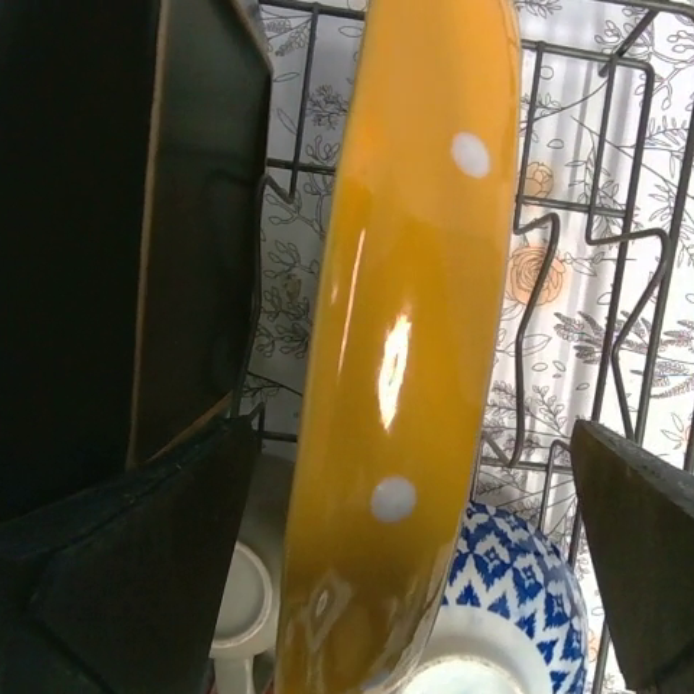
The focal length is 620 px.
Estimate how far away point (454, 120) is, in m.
0.082
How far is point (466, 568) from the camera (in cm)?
22.4
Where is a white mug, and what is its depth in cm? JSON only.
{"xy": [249, 599], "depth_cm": 20.3}
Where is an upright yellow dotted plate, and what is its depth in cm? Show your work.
Position in the image: (407, 289)
Endpoints: (313, 335), (492, 361)
Apparent span = √((492 - 313)² + (361 - 335)²) = 181 px
Real span ≈ 2.5 cm
Distance = focal length · real span / apparent span = 620 · 2.5 / 181 = 8.6 cm
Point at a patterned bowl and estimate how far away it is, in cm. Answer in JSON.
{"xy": [513, 571], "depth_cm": 22.6}
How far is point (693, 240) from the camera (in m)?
0.274
